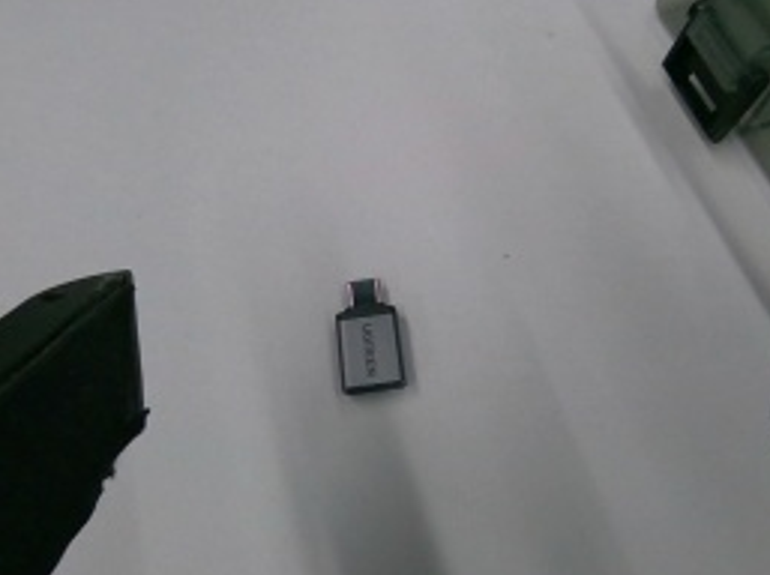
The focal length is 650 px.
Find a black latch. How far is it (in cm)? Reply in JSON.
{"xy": [717, 64], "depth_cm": 15.5}
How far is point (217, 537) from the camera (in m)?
0.139
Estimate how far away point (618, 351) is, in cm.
15.1
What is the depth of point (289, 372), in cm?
15.4
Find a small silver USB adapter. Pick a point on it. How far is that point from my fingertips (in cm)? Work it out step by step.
Where the fingertips would meet: at (443, 280), depth ~ 11.2 cm
Small silver USB adapter: at (373, 348), depth ~ 14.8 cm
Ahead = object depth - fingertip depth = 14.8 - 11.2 = 3.6 cm
Right of the fingertips ~ -1.3 cm
Down from the fingertips ~ 1.8 cm
Distance = sqrt(ahead**2 + right**2 + down**2) = sqrt(3.6**2 + (-1.3)**2 + 1.8**2) = 4.2 cm
